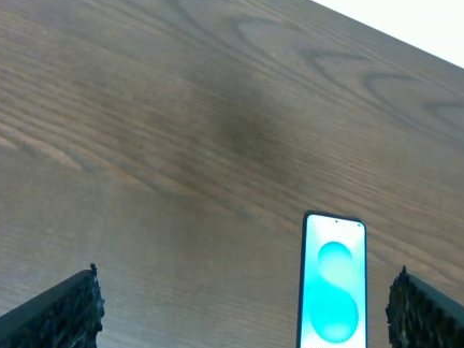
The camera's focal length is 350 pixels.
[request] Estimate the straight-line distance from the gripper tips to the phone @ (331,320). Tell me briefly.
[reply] That's about 29.7 cm.
